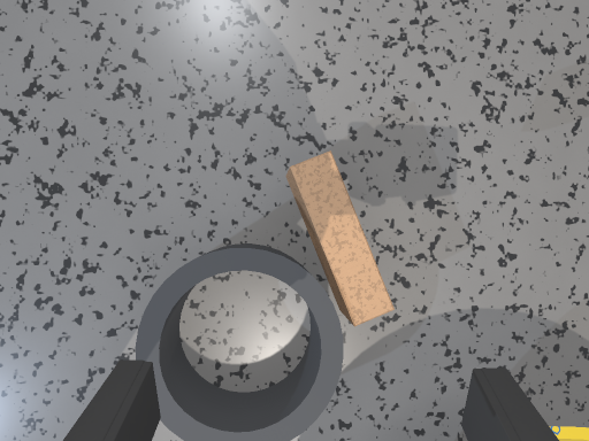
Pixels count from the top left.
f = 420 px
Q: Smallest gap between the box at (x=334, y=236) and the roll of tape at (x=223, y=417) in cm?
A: 0.6 cm
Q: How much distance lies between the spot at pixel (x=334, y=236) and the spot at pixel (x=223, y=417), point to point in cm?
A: 10.6 cm
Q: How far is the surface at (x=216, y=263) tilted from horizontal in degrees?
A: 0°
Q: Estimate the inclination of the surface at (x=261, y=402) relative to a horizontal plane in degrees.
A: 90°
